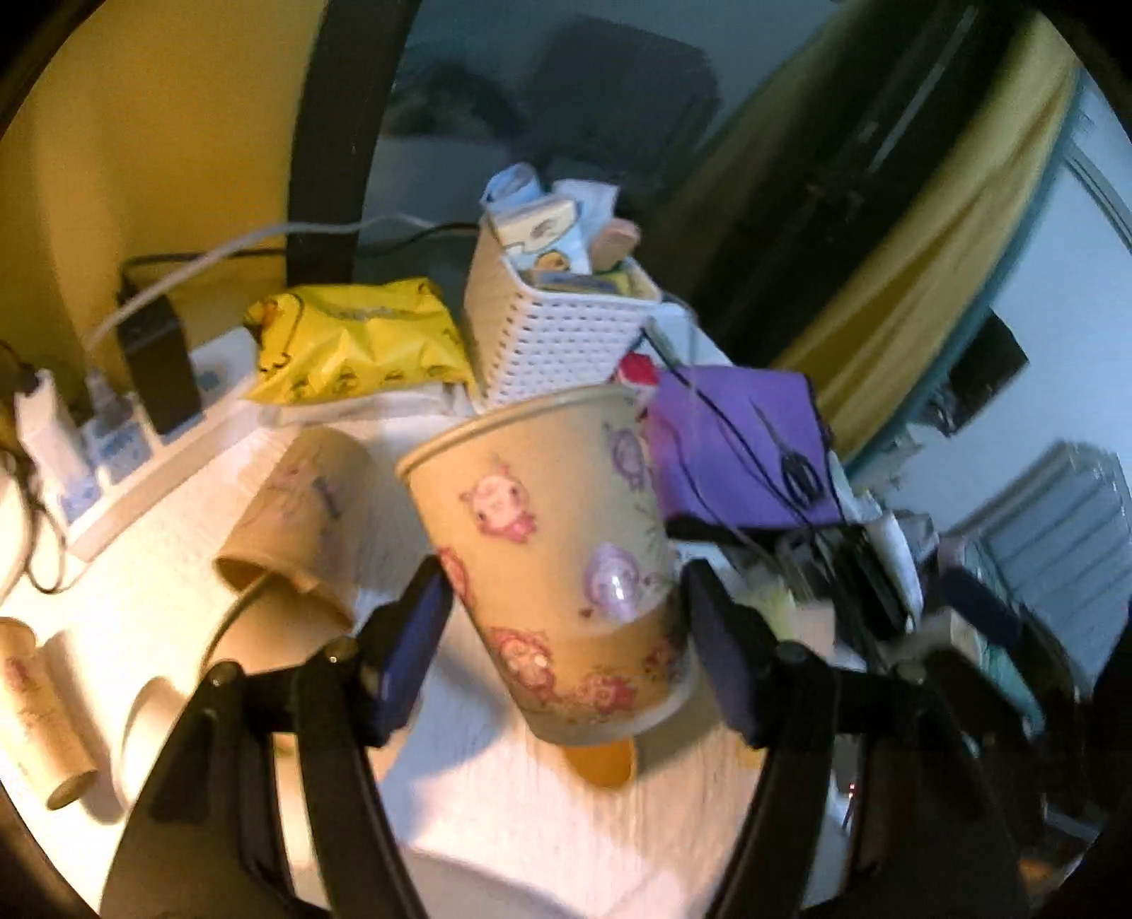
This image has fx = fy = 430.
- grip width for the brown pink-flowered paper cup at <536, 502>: 5 cm.
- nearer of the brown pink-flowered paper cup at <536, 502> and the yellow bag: The brown pink-flowered paper cup.
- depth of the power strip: 19 cm.
